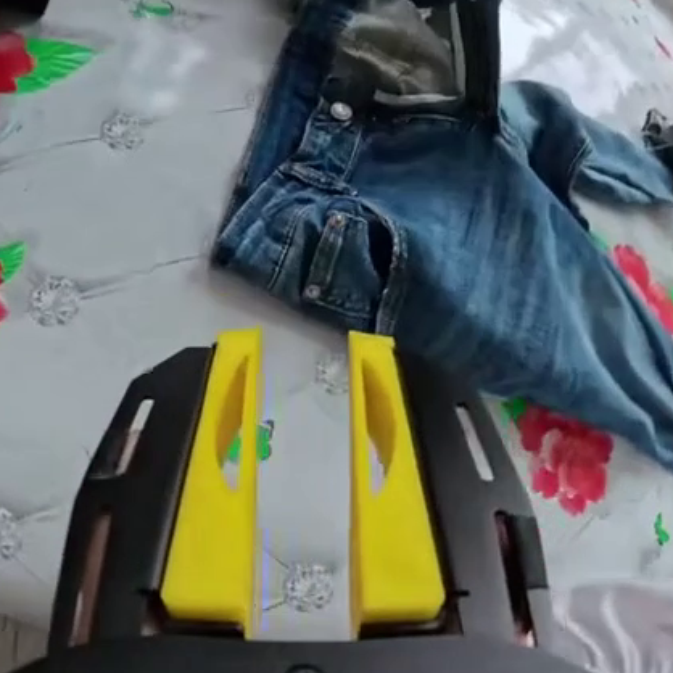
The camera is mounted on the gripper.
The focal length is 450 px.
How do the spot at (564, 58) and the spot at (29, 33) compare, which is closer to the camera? spot at (29, 33)
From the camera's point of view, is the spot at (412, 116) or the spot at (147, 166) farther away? spot at (412, 116)
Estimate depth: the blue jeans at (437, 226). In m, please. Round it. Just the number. 0.41
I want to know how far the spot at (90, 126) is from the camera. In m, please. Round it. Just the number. 0.35
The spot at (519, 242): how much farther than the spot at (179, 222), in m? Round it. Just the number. 0.06
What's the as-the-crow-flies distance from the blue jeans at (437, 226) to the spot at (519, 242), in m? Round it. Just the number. 0.09
